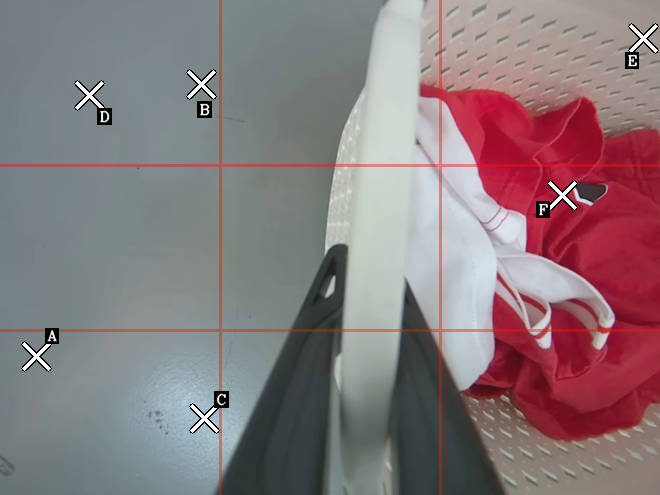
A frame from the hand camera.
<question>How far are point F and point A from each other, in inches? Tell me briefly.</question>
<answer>Around 12.3 inches.</answer>
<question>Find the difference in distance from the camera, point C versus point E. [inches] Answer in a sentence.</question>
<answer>Point C is farther by 3.8 inches.</answer>
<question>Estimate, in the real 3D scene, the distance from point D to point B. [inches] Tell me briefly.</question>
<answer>2.3 inches or so.</answer>
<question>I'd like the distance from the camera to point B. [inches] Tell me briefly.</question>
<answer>About 7.7 inches from the camera.</answer>
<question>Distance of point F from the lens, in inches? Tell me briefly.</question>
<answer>Maybe 7.3 inches.</answer>
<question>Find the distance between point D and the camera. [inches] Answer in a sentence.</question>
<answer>Its depth is about 7.2 inches.</answer>
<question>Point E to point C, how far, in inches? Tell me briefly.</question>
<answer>Roughly 11.9 inches.</answer>
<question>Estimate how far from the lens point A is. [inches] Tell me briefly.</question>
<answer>Maybe 7.5 inches.</answer>
